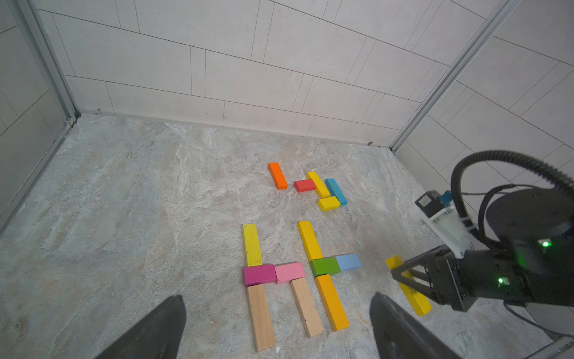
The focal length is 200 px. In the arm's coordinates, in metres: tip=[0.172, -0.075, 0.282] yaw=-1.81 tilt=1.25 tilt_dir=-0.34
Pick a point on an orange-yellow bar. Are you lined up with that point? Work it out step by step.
Orange-yellow bar: pixel (332, 303)
Where the gripper would land if lowered vertically: below the image
Offset right in the image ≈ 0.182 m
Offset up in the image ≈ 0.086 m
Image right, in the arm's axes = (cos(yaw), sin(yaw)) = (cos(-1.81), sin(-1.81)) = (-0.237, -0.972)
Image up, in the arm's axes = (-sin(yaw), cos(yaw)) = (0.972, -0.237)
Move = offset right × image right + offset up × image up = 0.182 × (-0.237, -0.972) + 0.086 × (0.972, -0.237) = (0.040, -0.197) m
Target = tip + move = (0.172, -0.075) + (0.040, -0.197) = (0.212, -0.272) m
Length of the move = √(0.040² + (-0.197)²) = 0.201 m
Lined up (within 0.02 m)? 0.201 ≥ 0.02, so no
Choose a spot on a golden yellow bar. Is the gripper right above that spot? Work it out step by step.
Golden yellow bar: pixel (309, 241)
Where the gripper would land if lowered vertically: below the image
Offset right in the image ≈ 0.148 m
Offset up in the image ≈ 0.201 m
Image right, in the arm's axes = (cos(yaw), sin(yaw)) = (cos(-1.81), sin(-1.81)) = (-0.237, -0.972)
Image up, in the arm's axes = (-sin(yaw), cos(yaw)) = (0.972, -0.237)
Move = offset right × image right + offset up × image up = 0.148 × (-0.237, -0.972) + 0.201 × (0.972, -0.237) = (0.160, -0.191) m
Target = tip + move = (0.172, -0.075) + (0.160, -0.191) = (0.332, -0.266) m
Length of the move = √(0.160² + (-0.191)²) = 0.249 m
Lined up (within 0.02 m)? 0.249 ≥ 0.02, so no
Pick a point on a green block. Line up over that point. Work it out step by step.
Green block: pixel (325, 266)
Where the gripper would land if lowered vertically: below the image
Offset right in the image ≈ 0.178 m
Offset up in the image ≈ 0.151 m
Image right, in the arm's axes = (cos(yaw), sin(yaw)) = (cos(-1.81), sin(-1.81)) = (-0.237, -0.972)
Image up, in the arm's axes = (-sin(yaw), cos(yaw)) = (0.972, -0.237)
Move = offset right × image right + offset up × image up = 0.178 × (-0.237, -0.972) + 0.151 × (0.972, -0.237) = (0.105, -0.209) m
Target = tip + move = (0.172, -0.075) + (0.105, -0.209) = (0.277, -0.284) m
Length of the move = √(0.105² + (-0.209)²) = 0.234 m
Lined up before moving (within 0.02 m)? 0.234 ≥ 0.02, so no
